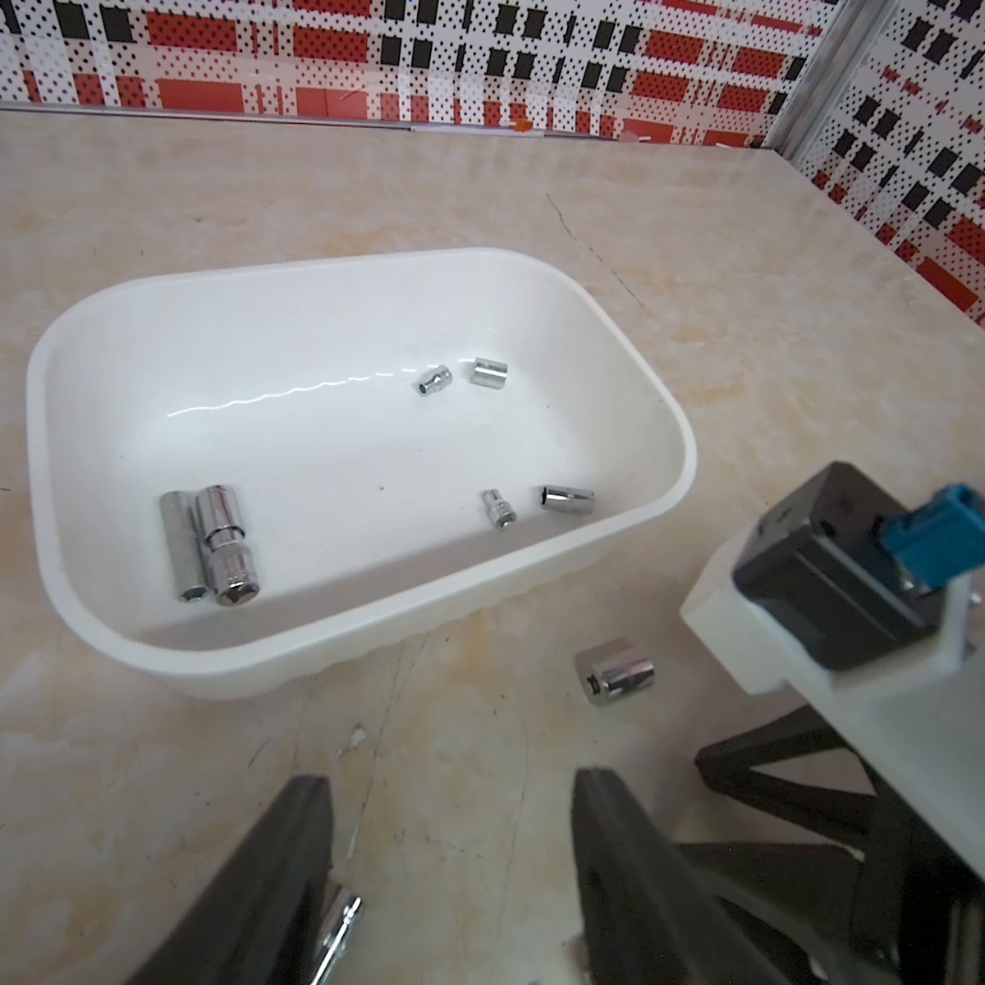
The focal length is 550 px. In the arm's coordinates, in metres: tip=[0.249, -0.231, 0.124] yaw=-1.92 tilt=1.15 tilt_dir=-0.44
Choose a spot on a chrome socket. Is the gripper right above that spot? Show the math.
Chrome socket: at (558, 497)
Going straight down, the gripper lands at: (380, 876)
Offset right in the image ≈ 0.079 m
Offset up in the image ≈ 0.151 m
Image right, in the arm's axes = (cos(yaw), sin(yaw)) = (cos(-1.92), sin(-1.92)) = (-0.342, -0.940)
Image up, in the arm's axes = (-sin(yaw), cos(yaw)) = (0.940, -0.342)
Move = offset right * image right + offset up * image up = 0.079 * (-0.342, -0.940) + 0.151 * (0.940, -0.342) = (0.115, -0.126) m
Goal = tip + move = (0.249, -0.231) + (0.115, -0.126) = (0.364, -0.357) m
Distance to move = sqrt(0.115^2 + (-0.126)^2) = 0.171 m
Lined up (within 0.02 m)? 0.171 >= 0.02, so no
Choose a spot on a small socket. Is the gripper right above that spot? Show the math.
Small socket: at (498, 507)
Going straight down, the gripper lands at: (380, 876)
Offset right in the image ≈ 0.049 m
Offset up in the image ≈ 0.144 m
Image right, in the arm's axes = (cos(yaw), sin(yaw)) = (cos(-1.92), sin(-1.92)) = (-0.342, -0.940)
Image up, in the arm's axes = (-sin(yaw), cos(yaw)) = (0.940, -0.342)
Move = offset right * image right + offset up * image up = 0.049 * (-0.342, -0.940) + 0.144 * (0.940, -0.342) = (0.119, -0.095) m
Goal = tip + move = (0.249, -0.231) + (0.119, -0.095) = (0.368, -0.326) m
Distance to move = sqrt(0.119^2 + (-0.095)^2) = 0.152 m
Lined up (within 0.02 m)? 0.152 >= 0.02, so no
